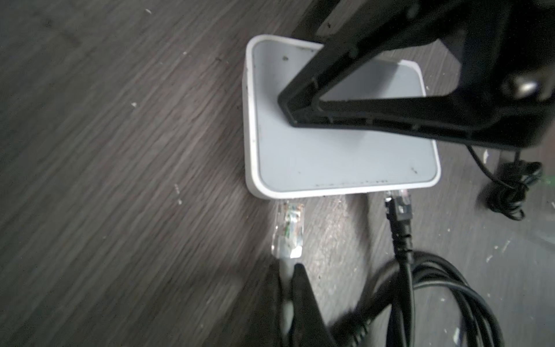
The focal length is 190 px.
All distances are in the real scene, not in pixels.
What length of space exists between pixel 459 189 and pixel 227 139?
18.0 cm

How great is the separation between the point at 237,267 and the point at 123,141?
0.074 meters

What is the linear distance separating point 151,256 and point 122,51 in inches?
3.40

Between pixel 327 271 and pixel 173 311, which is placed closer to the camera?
pixel 173 311

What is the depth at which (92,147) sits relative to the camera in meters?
0.080

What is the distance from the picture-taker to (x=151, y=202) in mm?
85

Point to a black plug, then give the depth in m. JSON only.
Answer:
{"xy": [402, 204], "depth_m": 0.105}

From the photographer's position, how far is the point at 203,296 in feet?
0.286

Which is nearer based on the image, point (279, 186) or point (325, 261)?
point (279, 186)

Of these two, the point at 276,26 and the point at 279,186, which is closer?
the point at 279,186

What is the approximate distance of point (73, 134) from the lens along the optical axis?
0.079 m

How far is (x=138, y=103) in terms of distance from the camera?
8.8cm

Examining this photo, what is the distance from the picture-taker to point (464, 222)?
15.3cm

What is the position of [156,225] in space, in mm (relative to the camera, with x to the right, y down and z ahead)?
(-56, 24, 85)

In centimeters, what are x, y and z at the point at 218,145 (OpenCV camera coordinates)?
(-3.3, -1.0, 9.7)

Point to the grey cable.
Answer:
[285, 270]

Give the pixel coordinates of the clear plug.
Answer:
(288, 231)

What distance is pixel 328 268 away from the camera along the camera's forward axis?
0.356 ft

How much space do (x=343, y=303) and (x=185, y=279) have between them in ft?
0.277

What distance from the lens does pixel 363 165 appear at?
0.096 m
